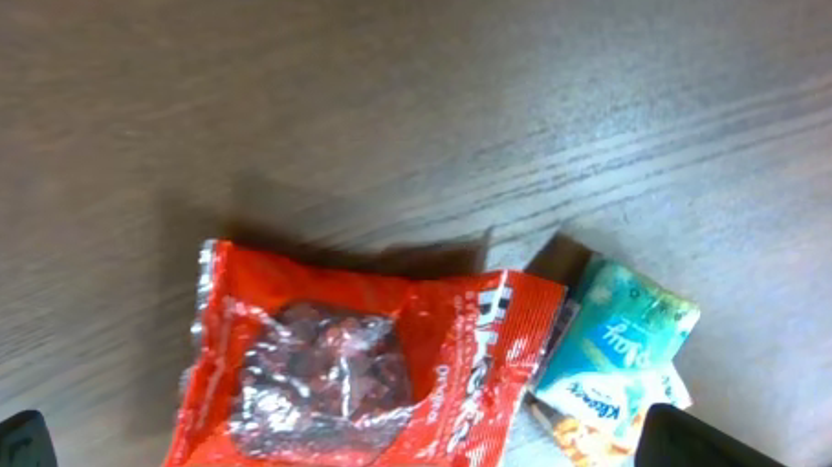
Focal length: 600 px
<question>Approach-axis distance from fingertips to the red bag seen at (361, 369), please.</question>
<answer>About 0.125 m.</answer>
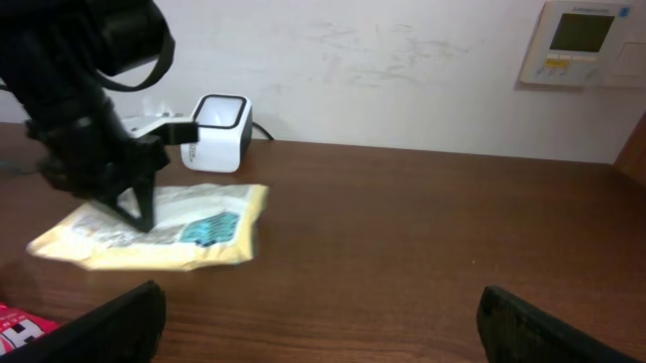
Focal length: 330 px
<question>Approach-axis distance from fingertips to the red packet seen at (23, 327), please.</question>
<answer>About 0.099 m.</answer>
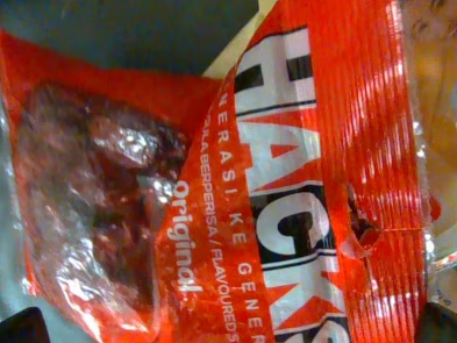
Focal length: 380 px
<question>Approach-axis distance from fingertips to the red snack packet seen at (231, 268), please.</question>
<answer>About 0.009 m.</answer>
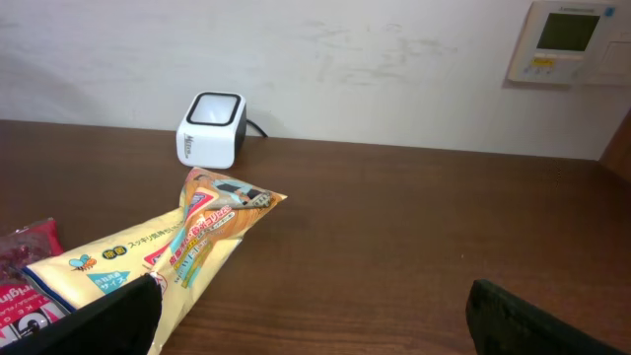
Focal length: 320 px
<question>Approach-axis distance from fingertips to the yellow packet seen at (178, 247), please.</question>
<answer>About 0.160 m.</answer>
